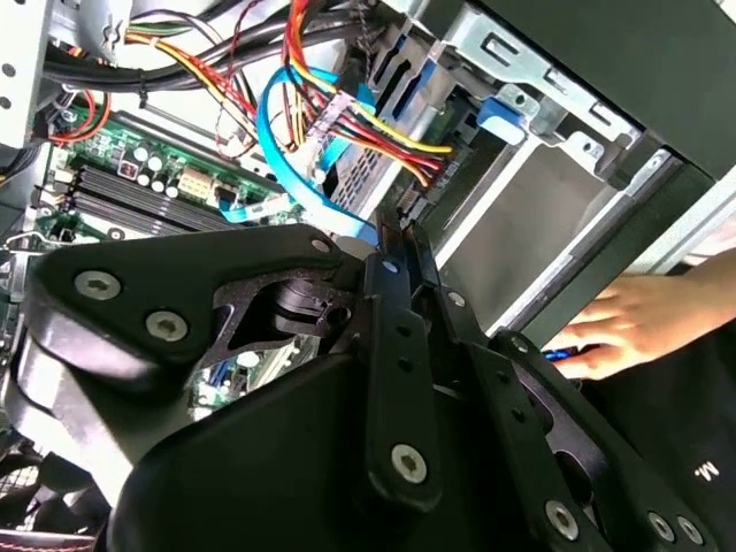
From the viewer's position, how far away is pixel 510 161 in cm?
17.7

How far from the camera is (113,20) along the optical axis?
0.208 metres

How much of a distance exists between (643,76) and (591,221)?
0.189ft

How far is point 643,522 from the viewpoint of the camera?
0.259 feet

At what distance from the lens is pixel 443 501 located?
0.070 m

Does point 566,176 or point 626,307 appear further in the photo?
point 626,307

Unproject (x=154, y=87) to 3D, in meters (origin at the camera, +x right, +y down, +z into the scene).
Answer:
(-0.109, -0.096, 0.233)

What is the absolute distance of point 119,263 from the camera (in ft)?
0.252

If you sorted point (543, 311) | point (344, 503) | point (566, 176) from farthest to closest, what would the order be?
point (566, 176) → point (543, 311) → point (344, 503)

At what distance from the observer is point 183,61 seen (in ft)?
0.697

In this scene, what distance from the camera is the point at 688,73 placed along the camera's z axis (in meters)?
0.144

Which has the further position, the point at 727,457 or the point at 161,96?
the point at 727,457

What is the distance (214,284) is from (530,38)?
0.115 meters

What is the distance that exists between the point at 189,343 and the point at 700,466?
0.616 metres

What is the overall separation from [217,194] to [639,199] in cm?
24.3

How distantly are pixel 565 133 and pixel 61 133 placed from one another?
27.5 cm

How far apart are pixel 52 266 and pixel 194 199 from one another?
255 millimetres

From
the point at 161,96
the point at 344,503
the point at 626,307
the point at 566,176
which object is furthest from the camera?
the point at 626,307

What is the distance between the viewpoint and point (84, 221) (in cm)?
31.2

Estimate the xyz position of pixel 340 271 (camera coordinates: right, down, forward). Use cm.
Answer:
(-0.7, -0.1, 11.7)

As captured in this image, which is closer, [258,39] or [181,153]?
[258,39]

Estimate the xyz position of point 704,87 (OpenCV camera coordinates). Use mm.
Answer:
(111, -61, 148)

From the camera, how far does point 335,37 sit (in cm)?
21.5
